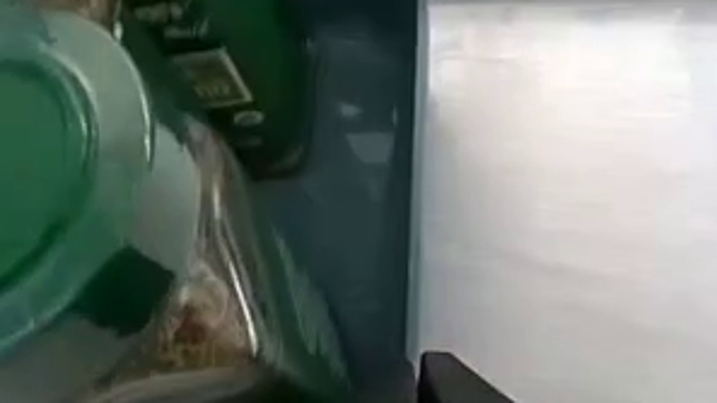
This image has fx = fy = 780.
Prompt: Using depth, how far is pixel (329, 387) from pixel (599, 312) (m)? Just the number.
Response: 0.068

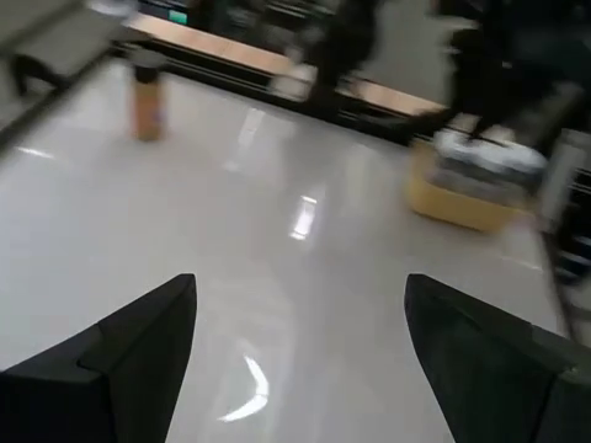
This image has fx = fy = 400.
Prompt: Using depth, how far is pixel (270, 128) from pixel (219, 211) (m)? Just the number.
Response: 0.201

